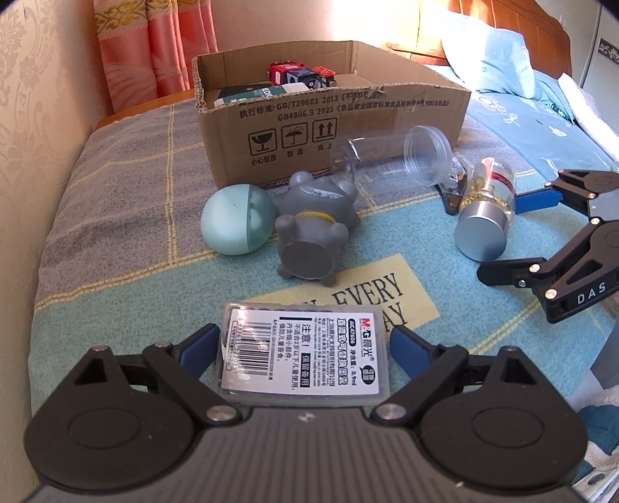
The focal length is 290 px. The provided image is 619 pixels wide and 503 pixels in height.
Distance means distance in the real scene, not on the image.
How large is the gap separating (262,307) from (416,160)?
16.4 cm

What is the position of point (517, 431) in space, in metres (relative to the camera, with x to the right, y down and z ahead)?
(0.047, 0.039, 0.043)

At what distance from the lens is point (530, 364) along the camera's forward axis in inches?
2.68

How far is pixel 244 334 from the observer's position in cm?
14.0

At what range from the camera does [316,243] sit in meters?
0.153

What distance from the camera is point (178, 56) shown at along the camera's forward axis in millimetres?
405

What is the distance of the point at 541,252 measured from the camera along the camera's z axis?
0.643 feet

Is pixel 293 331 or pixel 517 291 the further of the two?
pixel 517 291

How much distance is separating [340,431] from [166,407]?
0.135ft

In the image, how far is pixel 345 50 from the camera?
1.204 ft

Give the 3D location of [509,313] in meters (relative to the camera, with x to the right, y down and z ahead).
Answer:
(0.142, 0.038, 0.162)

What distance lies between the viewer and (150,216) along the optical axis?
0.202 meters

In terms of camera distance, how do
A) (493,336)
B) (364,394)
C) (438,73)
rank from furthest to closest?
(438,73) → (493,336) → (364,394)

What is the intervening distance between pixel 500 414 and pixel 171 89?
2.001ft

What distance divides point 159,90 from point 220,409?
578 mm

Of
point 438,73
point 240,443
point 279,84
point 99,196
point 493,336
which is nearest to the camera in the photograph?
point 240,443

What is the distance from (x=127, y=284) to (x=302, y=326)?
12.5cm

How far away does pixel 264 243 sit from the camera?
0.633ft

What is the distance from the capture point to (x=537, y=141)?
0.600 metres

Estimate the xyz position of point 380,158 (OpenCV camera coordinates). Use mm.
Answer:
(56, -76, 203)

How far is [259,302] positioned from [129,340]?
0.285ft

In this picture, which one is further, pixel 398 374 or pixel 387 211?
pixel 387 211
